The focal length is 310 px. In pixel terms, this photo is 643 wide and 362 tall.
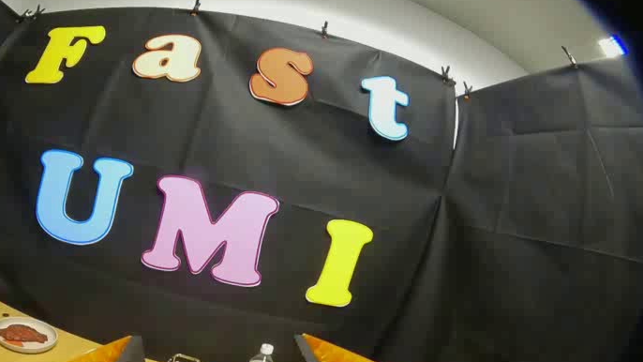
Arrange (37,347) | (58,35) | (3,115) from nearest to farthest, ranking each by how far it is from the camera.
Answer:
1. (37,347)
2. (3,115)
3. (58,35)

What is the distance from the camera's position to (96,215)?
687 mm

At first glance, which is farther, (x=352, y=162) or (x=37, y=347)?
(x=352, y=162)

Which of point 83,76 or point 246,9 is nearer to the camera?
point 83,76

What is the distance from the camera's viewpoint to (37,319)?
553mm

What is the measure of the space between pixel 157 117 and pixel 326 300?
2.642 ft

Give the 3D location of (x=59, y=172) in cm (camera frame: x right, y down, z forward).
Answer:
(-76.0, -5.7, 66.9)

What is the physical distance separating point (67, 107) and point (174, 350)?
95.7cm

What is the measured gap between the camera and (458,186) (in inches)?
39.52

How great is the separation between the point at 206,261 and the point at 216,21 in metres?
0.94

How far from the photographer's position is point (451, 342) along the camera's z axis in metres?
0.81

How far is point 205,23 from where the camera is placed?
918 mm

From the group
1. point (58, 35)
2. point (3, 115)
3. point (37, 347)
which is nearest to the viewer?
point (37, 347)

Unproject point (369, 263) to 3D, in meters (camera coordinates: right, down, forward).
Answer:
(0.159, 0.279, 0.913)

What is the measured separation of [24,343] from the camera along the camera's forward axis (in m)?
0.38

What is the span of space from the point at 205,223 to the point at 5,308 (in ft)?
2.54

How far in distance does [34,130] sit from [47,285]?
0.60 metres

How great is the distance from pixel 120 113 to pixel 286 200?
1.928ft

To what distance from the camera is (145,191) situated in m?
0.75

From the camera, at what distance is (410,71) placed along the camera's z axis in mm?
1091

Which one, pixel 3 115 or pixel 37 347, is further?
pixel 3 115

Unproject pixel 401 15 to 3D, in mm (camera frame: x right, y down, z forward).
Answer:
(447, -877, 1211)

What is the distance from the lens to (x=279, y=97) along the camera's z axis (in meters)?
0.93
